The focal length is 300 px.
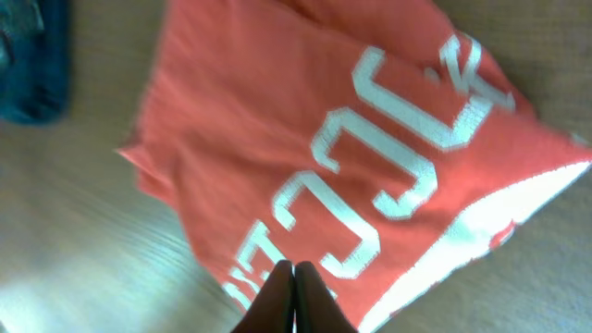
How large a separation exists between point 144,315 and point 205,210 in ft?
0.685

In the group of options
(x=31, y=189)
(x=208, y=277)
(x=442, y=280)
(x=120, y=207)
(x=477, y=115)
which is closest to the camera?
(x=477, y=115)

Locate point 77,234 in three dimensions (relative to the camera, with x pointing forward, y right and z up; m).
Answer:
(0.372, -0.270, -0.086)

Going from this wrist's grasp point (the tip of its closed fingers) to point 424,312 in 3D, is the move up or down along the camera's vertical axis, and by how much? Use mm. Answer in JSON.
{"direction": "down", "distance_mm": 43}

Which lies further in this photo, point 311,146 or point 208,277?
point 208,277

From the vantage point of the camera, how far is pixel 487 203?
0.109m

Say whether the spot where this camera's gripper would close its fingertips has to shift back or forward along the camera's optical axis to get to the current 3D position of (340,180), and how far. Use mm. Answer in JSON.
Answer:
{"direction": "forward", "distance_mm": 35}

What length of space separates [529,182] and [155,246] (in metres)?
0.286

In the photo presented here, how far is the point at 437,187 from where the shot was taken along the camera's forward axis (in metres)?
0.112

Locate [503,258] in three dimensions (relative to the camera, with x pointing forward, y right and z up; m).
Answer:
(0.136, 0.096, -0.043)

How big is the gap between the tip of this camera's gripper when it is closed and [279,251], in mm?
53

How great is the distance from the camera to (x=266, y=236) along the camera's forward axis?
5.94 inches

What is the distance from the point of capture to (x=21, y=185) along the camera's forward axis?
45.7 centimetres

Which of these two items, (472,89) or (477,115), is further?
(472,89)

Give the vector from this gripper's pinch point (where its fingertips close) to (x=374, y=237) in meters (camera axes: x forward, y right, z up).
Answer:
(0.029, 0.034, 0.005)

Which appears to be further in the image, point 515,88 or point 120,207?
point 120,207

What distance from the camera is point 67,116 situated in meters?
0.350

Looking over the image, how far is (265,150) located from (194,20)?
3.32 inches

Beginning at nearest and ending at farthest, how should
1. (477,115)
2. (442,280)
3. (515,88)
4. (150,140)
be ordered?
(477,115)
(515,88)
(442,280)
(150,140)

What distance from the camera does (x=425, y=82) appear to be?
0.113 metres

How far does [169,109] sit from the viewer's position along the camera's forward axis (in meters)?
0.189

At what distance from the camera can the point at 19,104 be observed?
1.023 ft

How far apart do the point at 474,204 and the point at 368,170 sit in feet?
0.133

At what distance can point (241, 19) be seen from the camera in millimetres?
151

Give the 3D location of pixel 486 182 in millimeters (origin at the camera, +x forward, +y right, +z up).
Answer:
(105, 68, -6)

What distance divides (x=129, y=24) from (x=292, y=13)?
0.202 meters

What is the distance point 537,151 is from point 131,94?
298 mm
